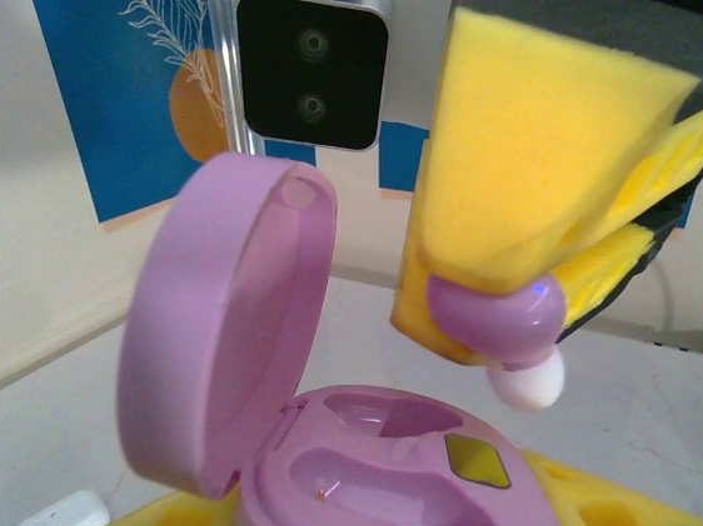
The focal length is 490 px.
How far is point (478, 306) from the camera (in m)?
0.067
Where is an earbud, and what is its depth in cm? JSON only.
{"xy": [514, 327], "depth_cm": 6.7}
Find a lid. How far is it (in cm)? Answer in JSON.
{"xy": [184, 390], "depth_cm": 4.8}
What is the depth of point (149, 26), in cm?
62.2
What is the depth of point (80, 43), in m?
0.549
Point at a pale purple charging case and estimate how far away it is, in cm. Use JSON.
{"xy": [223, 269], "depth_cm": 4.8}
